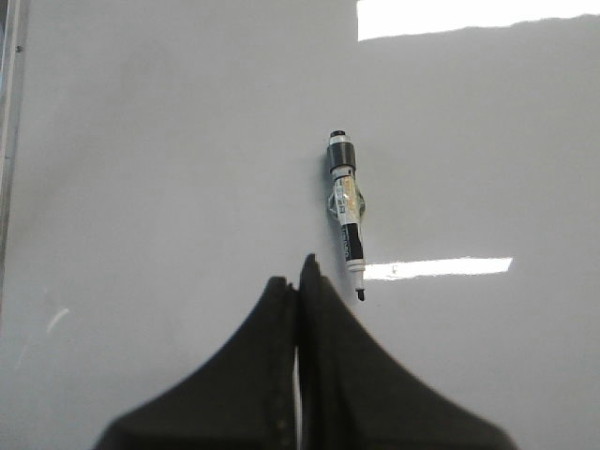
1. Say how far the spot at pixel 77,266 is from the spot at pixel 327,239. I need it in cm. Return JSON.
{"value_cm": 20.8}
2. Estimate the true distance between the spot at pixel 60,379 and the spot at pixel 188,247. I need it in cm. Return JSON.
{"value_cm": 14.1}
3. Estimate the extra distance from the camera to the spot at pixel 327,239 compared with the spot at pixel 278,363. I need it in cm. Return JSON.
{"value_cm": 30.3}
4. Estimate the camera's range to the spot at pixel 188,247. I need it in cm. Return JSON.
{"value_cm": 38.4}
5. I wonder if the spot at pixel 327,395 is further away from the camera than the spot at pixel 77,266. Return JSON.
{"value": false}
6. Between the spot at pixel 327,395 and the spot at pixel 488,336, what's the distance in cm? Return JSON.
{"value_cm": 32.6}
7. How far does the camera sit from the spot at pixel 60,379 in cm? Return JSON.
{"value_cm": 36.5}
